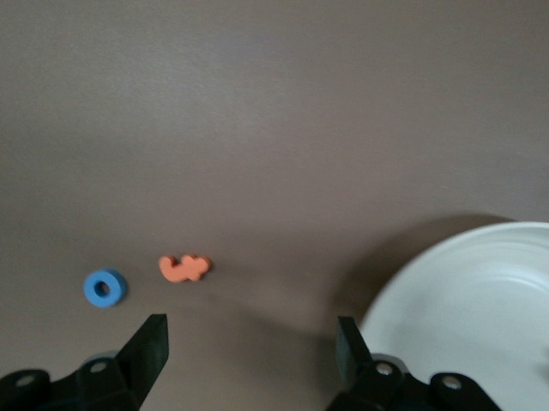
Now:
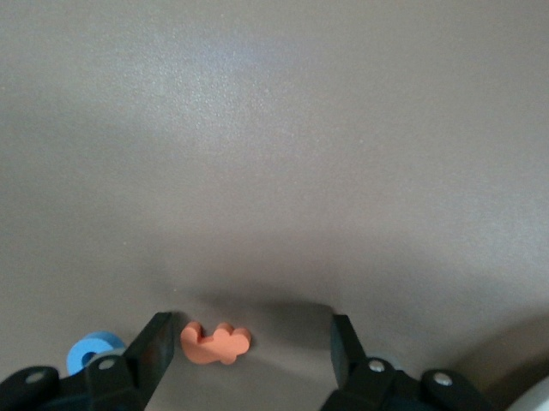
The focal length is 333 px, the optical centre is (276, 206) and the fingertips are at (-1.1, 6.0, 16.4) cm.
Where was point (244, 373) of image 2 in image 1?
[207, 286]
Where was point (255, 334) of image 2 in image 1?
[213, 258]
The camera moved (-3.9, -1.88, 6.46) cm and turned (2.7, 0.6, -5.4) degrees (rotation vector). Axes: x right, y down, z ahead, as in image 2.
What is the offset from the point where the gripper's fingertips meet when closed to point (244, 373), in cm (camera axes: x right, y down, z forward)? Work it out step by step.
Same point in image 1: (207, 286)
Lens distortion: small
With the camera's turn undone = (207, 286) rotated by (-2.7, -0.6, 5.4) degrees = (194, 296)
Parallax in y = 296 - 373 = -77 px
Pixels from centre = 296 - 206 = 90 px
Depth = (focal length * move down - pixels from centre * move ahead) / parallax = (333 * (-1.88) - 90 * 6.46) / (-77) = (-626.04 - 581.4) / (-77) = -1207.44 / (-77) = 15.7 cm
Right of the camera = (x - centre x) * depth / focal length = (244 - 276) * 15.7 / 333 = -1.5 cm
Down from the camera = (y - centre y) * depth / focal length = (373 - 206) * 15.7 / 333 = 7.9 cm
From the fingertips = (right, down, depth) - fingertips = (-1.5, 7.9, 15.7) - (-1.1, 6.0, 16.4) = (-0.4, 1.9, -0.7) cm
Between the fingers? no
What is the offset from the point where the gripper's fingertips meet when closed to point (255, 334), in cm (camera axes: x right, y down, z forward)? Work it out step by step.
Same point in image 1: (213, 258)
Lens distortion: small
With the camera's turn undone = (213, 258) rotated by (-2.7, -0.6, 5.4) degrees = (203, 268)
Parallax in y = 268 - 334 = -66 px
Pixels from centre = 268 - 206 = 62 px
Depth = (focal length * move down - pixels from centre * move ahead) / parallax = (333 * (-1.88) - 62 * 6.46) / (-66) = (-626.04 - 400.52) / (-66) = -1026.56 / (-66) = 15.6 cm
Right of the camera = (x - centre x) * depth / focal length = (255 - 276) * 15.6 / 333 = -1.0 cm
Down from the camera = (y - centre y) * depth / focal length = (334 - 206) * 15.6 / 333 = 6.0 cm
From the fingertips = (right, down, depth) - fingertips = (-1.0, 6.0, 15.6) - (-1.1, 6.0, 16.4) = (0.1, 0.0, -0.8) cm
Between the fingers? yes
